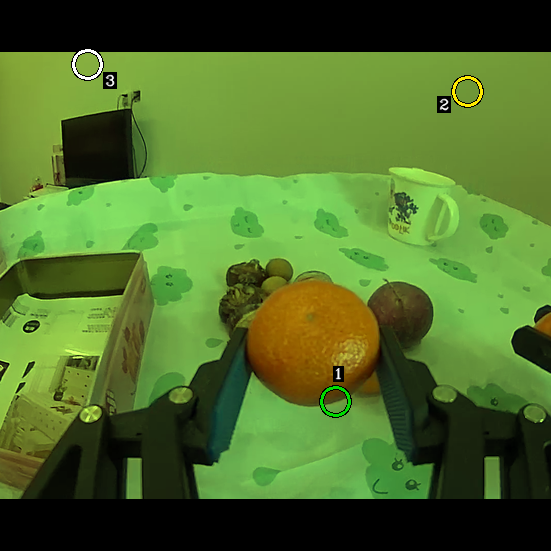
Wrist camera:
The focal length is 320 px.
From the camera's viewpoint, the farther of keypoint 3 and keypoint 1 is keypoint 3.
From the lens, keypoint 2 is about 95.7 cm away.
